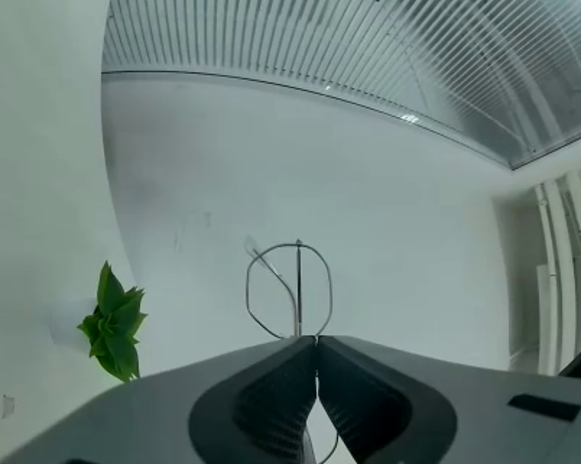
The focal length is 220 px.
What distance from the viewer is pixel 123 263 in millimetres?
586

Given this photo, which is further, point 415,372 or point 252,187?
point 252,187

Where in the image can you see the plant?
(114, 324)

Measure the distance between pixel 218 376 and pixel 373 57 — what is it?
23.86 inches

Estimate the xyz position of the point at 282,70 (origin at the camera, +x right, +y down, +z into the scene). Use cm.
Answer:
(-3.1, -40.1, 47.1)

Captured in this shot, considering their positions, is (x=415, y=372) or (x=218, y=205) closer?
(x=415, y=372)

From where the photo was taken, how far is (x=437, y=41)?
31.5 cm

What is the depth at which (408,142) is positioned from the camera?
63.6 cm

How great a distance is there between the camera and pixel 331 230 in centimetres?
72.2

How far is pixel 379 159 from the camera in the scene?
729 millimetres

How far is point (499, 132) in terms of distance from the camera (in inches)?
20.96

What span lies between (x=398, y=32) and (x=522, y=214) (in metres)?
1.487

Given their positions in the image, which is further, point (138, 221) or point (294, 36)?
point (138, 221)

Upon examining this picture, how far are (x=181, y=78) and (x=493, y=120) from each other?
0.948 metres

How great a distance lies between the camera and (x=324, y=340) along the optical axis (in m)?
0.096

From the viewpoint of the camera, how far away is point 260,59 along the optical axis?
0.442 m

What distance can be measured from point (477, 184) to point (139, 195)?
4.596ft

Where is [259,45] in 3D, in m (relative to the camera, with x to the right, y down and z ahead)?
(-0.083, -0.415, 0.402)
